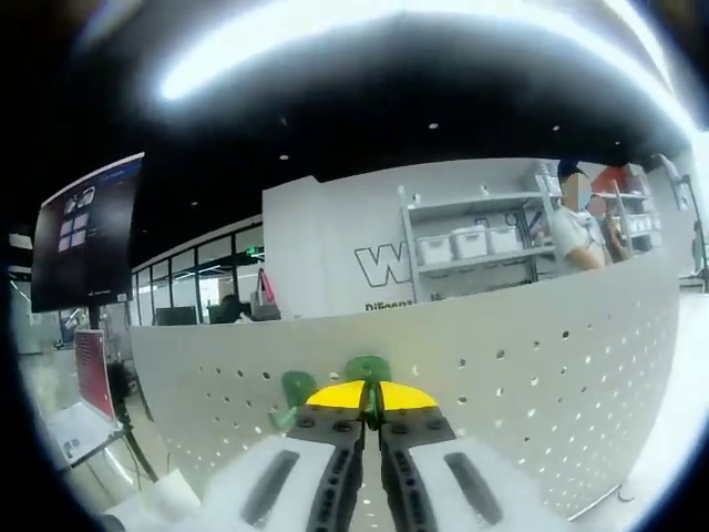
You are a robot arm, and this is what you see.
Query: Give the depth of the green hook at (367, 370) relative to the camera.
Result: 120 mm
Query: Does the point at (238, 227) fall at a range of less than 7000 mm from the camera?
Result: Yes
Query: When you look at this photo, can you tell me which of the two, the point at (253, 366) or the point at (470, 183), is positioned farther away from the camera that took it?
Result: The point at (470, 183)
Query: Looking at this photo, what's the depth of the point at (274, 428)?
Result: 138 mm
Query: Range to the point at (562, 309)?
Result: 111 mm
